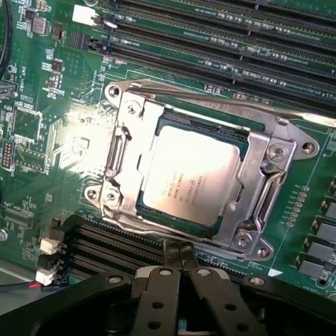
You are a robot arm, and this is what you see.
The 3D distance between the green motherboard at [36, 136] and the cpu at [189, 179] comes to 87 mm.
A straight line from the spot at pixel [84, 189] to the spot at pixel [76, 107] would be 44 mm long.
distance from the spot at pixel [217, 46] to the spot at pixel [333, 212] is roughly 90 mm
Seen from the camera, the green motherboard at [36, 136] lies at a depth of 166 mm.
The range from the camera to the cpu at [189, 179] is 148 mm.
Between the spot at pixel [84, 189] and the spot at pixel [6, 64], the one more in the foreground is the spot at pixel [6, 64].
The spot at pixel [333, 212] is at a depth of 140 mm.
